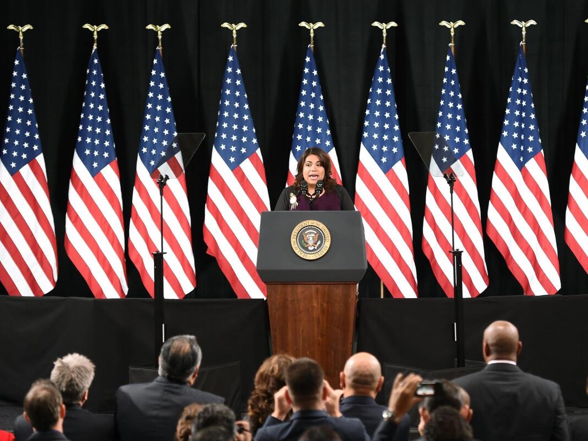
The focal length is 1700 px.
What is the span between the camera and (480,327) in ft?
44.8

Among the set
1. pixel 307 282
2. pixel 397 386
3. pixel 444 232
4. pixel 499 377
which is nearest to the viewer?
pixel 397 386

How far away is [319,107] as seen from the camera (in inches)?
649

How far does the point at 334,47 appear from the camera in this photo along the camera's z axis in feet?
57.0

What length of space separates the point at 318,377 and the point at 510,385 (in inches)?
64.5

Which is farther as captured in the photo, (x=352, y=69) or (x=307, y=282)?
(x=352, y=69)

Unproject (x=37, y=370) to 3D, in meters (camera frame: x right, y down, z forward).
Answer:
(-2.11, 1.24, 14.04)

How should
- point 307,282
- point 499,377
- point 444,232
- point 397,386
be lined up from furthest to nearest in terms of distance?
point 444,232, point 307,282, point 499,377, point 397,386

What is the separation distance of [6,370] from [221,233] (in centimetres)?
266

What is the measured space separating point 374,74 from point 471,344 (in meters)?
3.81

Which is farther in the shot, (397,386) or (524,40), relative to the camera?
(524,40)

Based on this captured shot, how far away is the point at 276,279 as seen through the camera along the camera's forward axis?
35.7ft

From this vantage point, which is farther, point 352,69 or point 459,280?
point 352,69

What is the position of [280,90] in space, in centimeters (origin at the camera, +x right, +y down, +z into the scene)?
(-14, -134, 1749)

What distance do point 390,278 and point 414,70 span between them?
2620mm

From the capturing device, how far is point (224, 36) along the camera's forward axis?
1749cm

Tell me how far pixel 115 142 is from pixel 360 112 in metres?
2.57

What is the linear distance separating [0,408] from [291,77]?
5227mm

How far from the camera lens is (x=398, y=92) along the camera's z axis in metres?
17.5

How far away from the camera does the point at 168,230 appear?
52.2 ft

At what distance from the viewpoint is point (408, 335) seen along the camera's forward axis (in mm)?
13516

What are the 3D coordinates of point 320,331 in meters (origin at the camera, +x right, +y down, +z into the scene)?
(0.17, 0.71, 10.92)

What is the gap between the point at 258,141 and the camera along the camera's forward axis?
1744 cm
